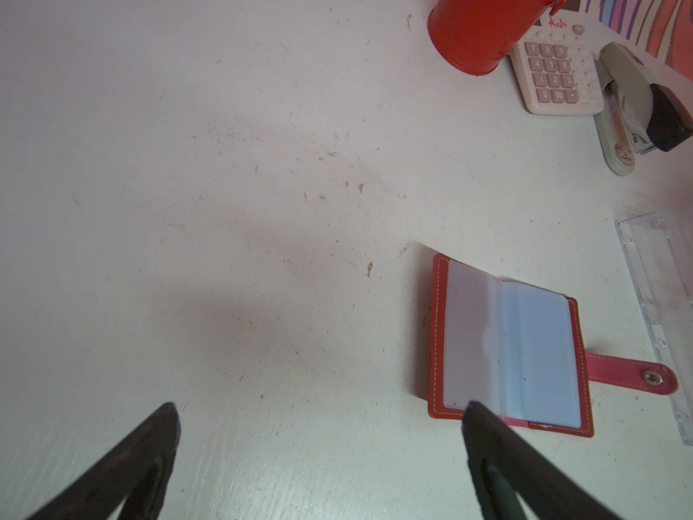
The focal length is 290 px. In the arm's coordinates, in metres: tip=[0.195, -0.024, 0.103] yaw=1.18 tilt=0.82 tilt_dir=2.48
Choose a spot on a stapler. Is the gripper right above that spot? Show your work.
Stapler: at (643, 121)
Spot straight below the gripper: (275, 392)
Error right in the picture ≈ 0.374 m
Error up in the picture ≈ 0.242 m
Picture right, in the arm's axes = (cos(yaw), sin(yaw)) = (cos(1.18), sin(1.18)) = (0.381, 0.925)
Picture up, in the arm's axes = (-sin(yaw), cos(yaw)) = (-0.925, 0.381)
Move = error right × picture right + error up × picture up = 0.374 × (0.381, 0.925) + 0.242 × (-0.925, 0.381) = (-0.081, 0.438) m
Goal = tip + move = (0.195, -0.024) + (-0.081, 0.438) = (0.114, 0.414) m
Length of the move = √((-0.081)² + 0.438²) = 0.445 m
Lined up (within 0.02 m)? 0.445 ≥ 0.02, so no
